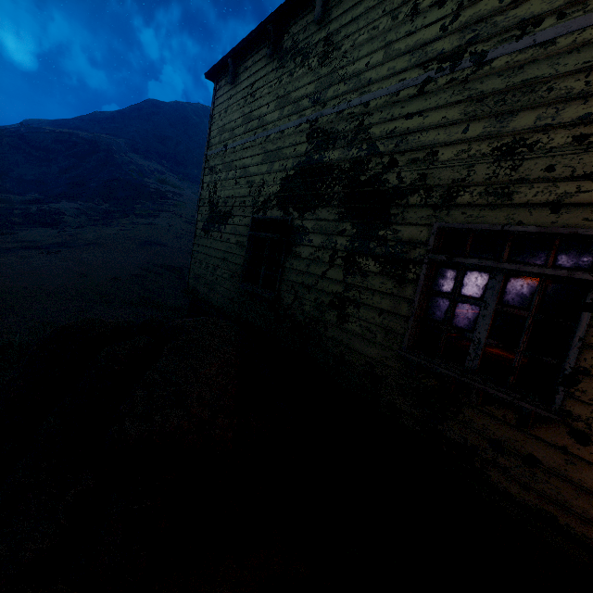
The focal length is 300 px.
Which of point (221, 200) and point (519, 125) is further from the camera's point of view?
point (221, 200)

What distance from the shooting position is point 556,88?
2527 millimetres

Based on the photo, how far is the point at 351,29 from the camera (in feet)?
14.4

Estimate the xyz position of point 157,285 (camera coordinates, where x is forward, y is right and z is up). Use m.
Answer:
(12.81, -5.99, 0.46)

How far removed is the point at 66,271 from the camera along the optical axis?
36.6 ft

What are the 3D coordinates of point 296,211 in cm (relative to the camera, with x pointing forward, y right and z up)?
(516, -1, 148)

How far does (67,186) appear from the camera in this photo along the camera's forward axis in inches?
978

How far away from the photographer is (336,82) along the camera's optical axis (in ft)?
15.0

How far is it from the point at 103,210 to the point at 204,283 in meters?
19.2

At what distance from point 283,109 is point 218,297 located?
431 cm

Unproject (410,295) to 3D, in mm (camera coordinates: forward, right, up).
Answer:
(3422, 1321, 16)

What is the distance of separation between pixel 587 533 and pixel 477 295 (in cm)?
1101

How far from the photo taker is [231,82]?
736 cm

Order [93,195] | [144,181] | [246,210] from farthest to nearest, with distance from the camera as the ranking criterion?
1. [144,181]
2. [93,195]
3. [246,210]

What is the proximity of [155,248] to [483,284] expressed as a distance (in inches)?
617

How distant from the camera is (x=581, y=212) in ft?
7.75

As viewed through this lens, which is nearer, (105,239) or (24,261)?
(24,261)

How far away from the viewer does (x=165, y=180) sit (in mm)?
27625

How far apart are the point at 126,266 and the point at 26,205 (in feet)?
52.1

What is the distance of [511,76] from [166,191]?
2758 centimetres

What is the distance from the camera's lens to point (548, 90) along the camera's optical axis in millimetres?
2570

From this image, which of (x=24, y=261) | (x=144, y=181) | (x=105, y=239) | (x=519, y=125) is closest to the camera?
(x=519, y=125)

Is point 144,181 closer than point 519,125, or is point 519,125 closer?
point 519,125
